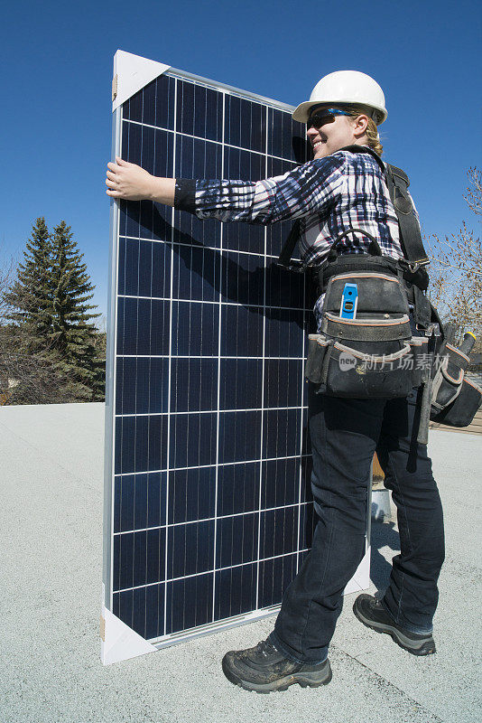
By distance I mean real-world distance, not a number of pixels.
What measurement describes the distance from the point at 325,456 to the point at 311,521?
0.65m

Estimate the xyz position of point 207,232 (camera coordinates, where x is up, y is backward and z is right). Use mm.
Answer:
(485, -1877, -128)

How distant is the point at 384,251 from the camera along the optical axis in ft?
5.45

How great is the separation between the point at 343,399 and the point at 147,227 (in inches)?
35.1

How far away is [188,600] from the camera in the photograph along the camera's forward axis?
6.13 ft

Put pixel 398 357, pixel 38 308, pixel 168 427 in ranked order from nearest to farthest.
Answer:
pixel 398 357
pixel 168 427
pixel 38 308

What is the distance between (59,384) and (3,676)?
17926 mm

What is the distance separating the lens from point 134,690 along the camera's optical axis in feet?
5.11

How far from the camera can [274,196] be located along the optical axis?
1580 mm

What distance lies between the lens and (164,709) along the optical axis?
1468 millimetres

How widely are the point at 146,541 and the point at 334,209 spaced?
1316mm

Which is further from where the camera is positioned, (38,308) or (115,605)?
(38,308)

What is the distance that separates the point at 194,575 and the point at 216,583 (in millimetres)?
107

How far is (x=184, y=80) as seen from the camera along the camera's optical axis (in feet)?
6.00

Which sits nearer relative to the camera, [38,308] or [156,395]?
[156,395]

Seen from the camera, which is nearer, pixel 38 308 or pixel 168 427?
pixel 168 427

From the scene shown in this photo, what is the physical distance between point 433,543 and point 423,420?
47 centimetres

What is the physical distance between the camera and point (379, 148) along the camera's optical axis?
6.47ft

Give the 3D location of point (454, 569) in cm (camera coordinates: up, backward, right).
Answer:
(-108, -259, 111)

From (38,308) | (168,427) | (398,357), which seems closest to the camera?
(398,357)

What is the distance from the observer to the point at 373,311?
152 centimetres

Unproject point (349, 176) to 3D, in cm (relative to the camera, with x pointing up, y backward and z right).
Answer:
(60, -161, 35)

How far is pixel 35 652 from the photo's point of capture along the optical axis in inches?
69.6
